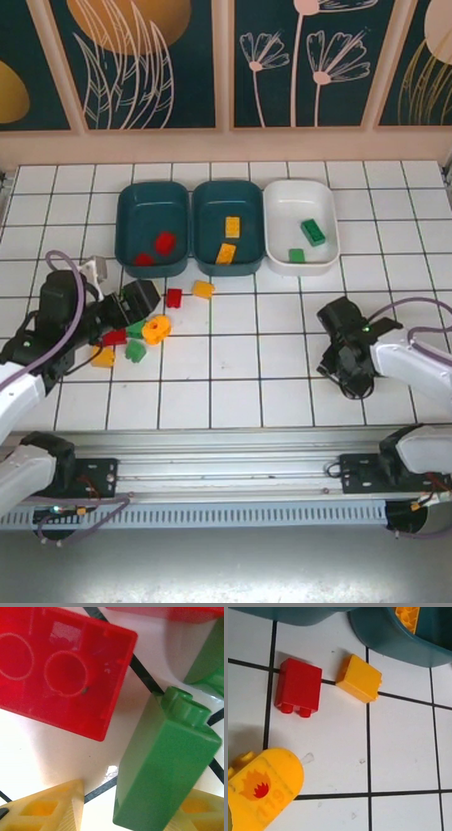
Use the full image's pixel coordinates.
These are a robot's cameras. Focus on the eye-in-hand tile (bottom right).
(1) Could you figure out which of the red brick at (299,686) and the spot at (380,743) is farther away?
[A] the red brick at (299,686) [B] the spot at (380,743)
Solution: B
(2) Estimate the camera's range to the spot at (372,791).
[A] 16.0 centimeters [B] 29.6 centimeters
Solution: B
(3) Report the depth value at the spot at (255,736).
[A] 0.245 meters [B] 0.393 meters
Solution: A
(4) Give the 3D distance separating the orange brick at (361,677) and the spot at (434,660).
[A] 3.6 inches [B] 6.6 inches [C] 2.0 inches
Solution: A
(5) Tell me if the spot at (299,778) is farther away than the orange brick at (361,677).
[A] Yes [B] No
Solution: B
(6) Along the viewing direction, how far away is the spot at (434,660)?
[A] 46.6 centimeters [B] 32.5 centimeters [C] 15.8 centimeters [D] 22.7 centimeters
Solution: B
